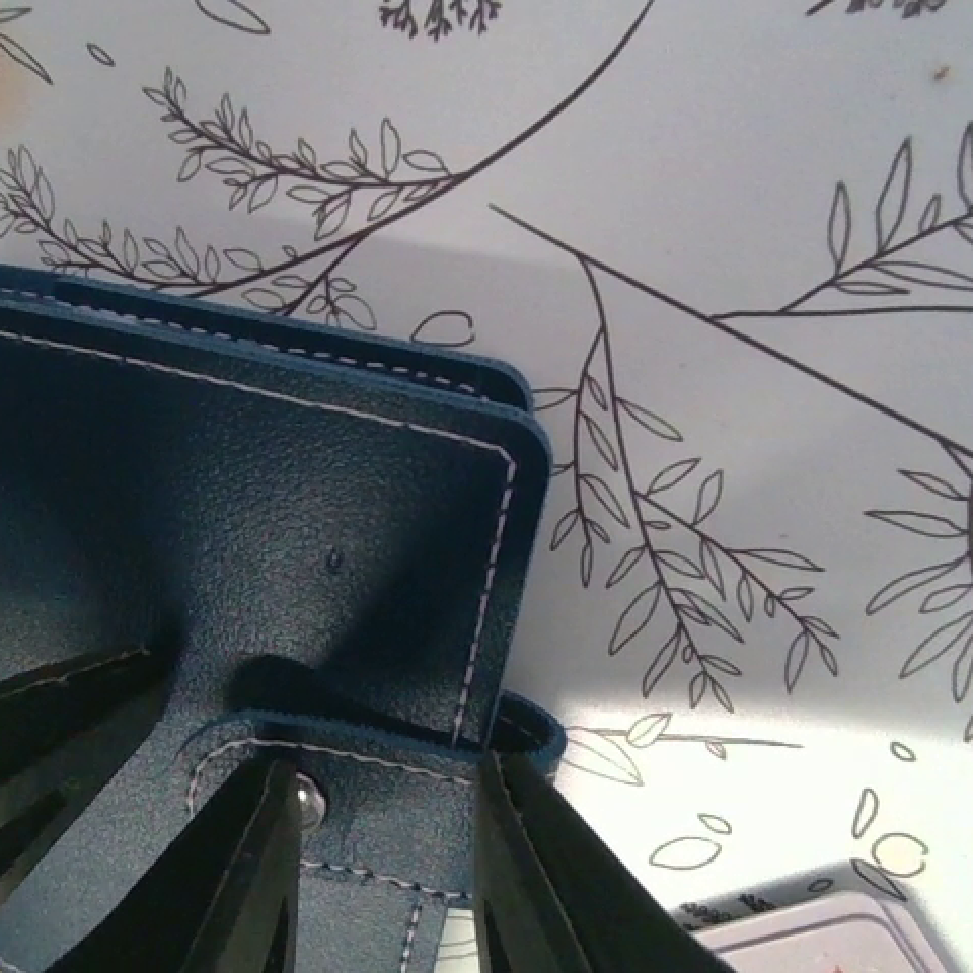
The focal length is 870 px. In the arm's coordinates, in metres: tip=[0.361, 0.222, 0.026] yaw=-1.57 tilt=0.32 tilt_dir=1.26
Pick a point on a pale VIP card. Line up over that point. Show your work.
Pale VIP card: at (838, 933)
Where the gripper would land: (403, 789)
Gap right in the image ≈ 0.049 m
Gap up in the image ≈ -0.020 m
Image right, in the arm's axes = (cos(yaw), sin(yaw)) = (cos(-1.57), sin(-1.57)) = (0.001, -1.000)
Image up, in the arm's axes = (-sin(yaw), cos(yaw)) = (1.000, 0.001)
Move = gap right * image right + gap up * image up = 0.049 * (0.001, -1.000) + (-0.020) * (1.000, 0.001) = (-0.020, -0.049) m
Goal = tip + move = (0.361, 0.222) + (-0.020, -0.049) = (0.341, 0.173) m
Distance to move = sqrt((-0.020)^2 + (-0.049)^2) = 0.053 m
Lined up before moving (within 0.02 m)? 0.053 >= 0.02, so no
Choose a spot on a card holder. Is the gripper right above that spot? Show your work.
Card holder: at (221, 485)
Where the gripper would land: (403, 789)
Gap right in the image ≈ -0.019 m
Gap up in the image ≈ 0.034 m
Image right, in the arm's axes = (cos(yaw), sin(yaw)) = (cos(-1.57), sin(-1.57)) = (0.001, -1.000)
Image up, in the arm's axes = (-sin(yaw), cos(yaw)) = (1.000, 0.001)
Move = gap right * image right + gap up * image up = -0.019 * (0.001, -1.000) + 0.034 * (1.000, 0.001) = (0.034, 0.019) m
Goal = tip + move = (0.361, 0.222) + (0.034, 0.019) = (0.395, 0.241) m
Distance to move = sqrt(0.034^2 + 0.019^2) = 0.039 m
Lined up (within 0.02 m)? 0.039 >= 0.02, so no
